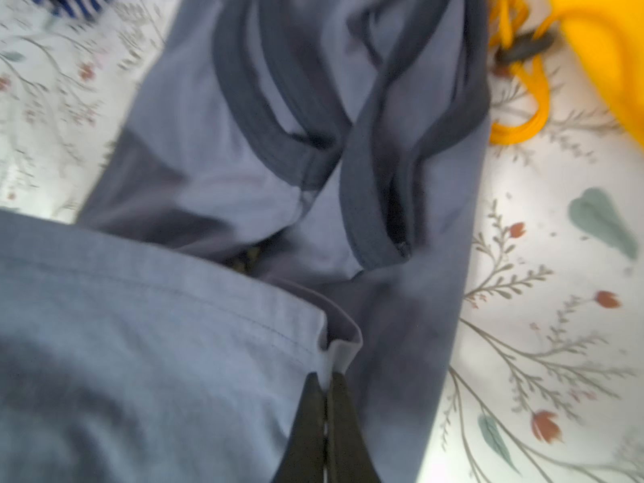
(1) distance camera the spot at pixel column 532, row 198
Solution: 12.2 cm.
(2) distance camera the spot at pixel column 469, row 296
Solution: 12.5 cm.
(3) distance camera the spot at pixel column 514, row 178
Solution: 12.5 cm.
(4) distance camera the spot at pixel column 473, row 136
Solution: 12.0 cm.
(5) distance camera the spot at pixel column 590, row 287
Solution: 11.4 cm.
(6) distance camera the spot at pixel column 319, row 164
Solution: 12.1 cm.
